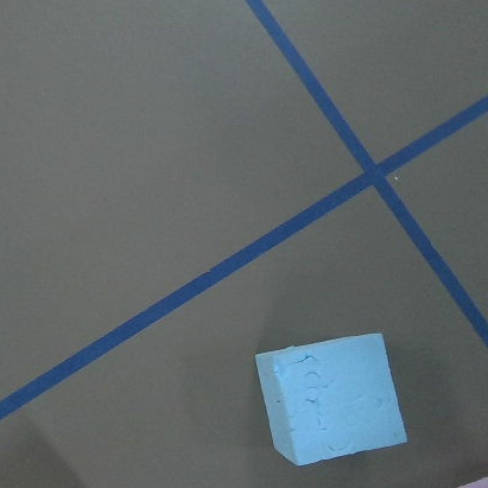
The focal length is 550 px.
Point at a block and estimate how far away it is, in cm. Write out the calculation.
Pixel: (330, 398)
Opposite edges: (267, 412), (393, 384)
Size in the image = √((393 - 267)² + (412 - 384)²) = 129 px
True size ≈ 7.2 cm
Depth = focal length × true size / size in the image = 550 × 7.2 / 129 = 30.7 cm
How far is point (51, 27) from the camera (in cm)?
37.7
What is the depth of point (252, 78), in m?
0.378
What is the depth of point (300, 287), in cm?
35.8
